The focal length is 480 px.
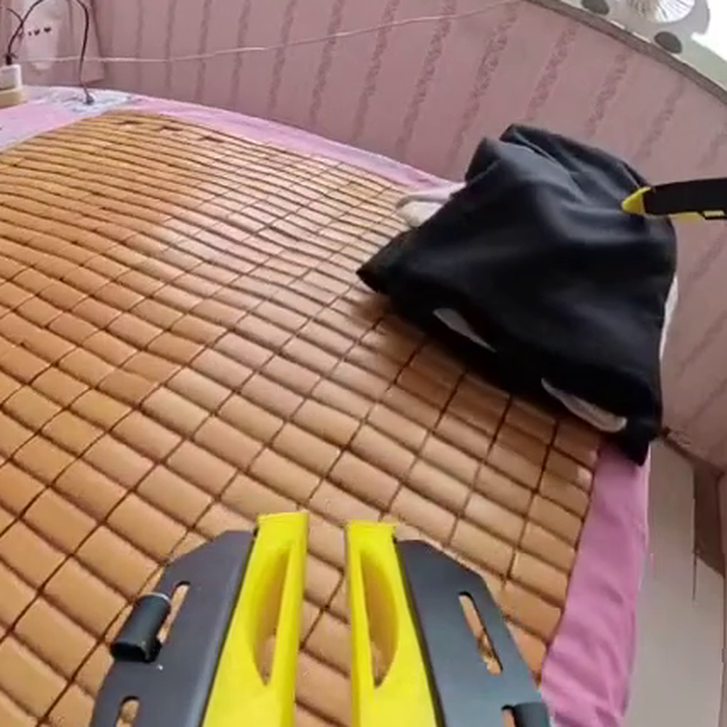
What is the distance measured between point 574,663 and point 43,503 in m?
0.377

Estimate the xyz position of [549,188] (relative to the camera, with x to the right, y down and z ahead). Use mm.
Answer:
(169, -169, 428)

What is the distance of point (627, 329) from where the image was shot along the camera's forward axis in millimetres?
408

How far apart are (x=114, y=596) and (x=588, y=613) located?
32.4cm

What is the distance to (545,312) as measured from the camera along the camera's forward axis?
1.386ft

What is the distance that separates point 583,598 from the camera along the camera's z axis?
303mm

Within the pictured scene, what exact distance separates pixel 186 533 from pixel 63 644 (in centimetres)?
10.1

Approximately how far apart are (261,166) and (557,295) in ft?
1.742

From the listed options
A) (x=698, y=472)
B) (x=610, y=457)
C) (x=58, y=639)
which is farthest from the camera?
(x=698, y=472)

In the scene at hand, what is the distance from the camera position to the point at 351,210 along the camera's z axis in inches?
26.86

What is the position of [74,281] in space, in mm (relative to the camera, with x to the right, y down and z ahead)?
(-286, -99, 440)

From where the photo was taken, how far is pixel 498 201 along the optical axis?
43.9 centimetres

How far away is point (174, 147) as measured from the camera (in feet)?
2.510

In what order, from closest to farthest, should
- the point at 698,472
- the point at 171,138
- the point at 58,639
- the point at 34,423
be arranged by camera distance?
the point at 58,639 → the point at 34,423 → the point at 171,138 → the point at 698,472

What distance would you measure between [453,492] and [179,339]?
26.1 cm

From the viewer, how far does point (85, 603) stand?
0.219 metres

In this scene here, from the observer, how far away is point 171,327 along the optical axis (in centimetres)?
41.5

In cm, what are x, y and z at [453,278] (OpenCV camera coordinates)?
(8.1, -7.9, 44.0)

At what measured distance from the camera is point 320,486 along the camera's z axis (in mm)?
322

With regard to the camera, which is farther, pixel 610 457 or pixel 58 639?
pixel 610 457

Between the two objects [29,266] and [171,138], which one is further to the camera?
[171,138]

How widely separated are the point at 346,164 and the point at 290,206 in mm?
243

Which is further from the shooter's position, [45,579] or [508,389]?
[508,389]
